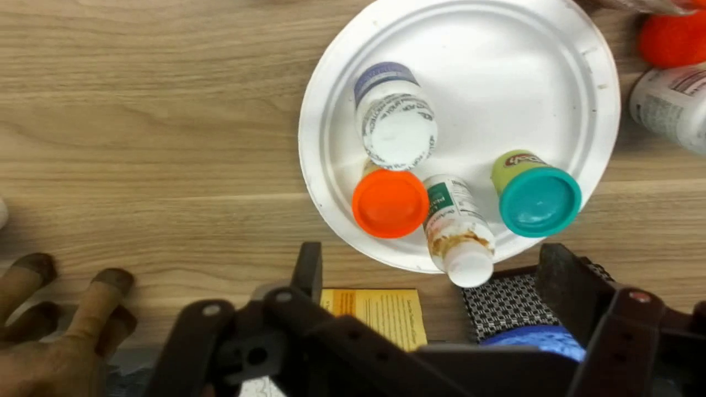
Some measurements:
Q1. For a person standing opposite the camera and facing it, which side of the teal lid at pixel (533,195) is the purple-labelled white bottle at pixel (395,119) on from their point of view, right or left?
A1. right

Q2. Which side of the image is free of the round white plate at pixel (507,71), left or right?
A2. left

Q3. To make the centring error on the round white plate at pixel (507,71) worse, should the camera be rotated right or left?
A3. left

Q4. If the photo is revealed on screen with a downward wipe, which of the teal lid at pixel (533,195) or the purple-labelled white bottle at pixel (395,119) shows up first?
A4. the purple-labelled white bottle

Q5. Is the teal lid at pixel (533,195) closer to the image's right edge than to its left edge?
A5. yes

